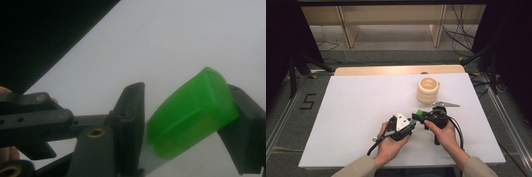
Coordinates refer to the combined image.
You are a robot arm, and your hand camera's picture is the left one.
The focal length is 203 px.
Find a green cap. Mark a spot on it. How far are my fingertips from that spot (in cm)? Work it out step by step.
Where the fingertips would meet: pixel (178, 96), depth ≈ 11.2 cm
Green cap: pixel (191, 113), depth ≈ 7.7 cm
Ahead = object depth - fingertip depth = 7.7 - 11.2 = -3.5 cm
Right of the fingertips ≈ 0.2 cm
Down from the fingertips ≈ 0.4 cm
Straight-line distance = √(ahead² + right² + down²) = √((-3.5)² + 0.2² + 0.4²) = 3.5 cm
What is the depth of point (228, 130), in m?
0.09
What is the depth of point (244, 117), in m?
0.07
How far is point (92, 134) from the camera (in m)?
0.07
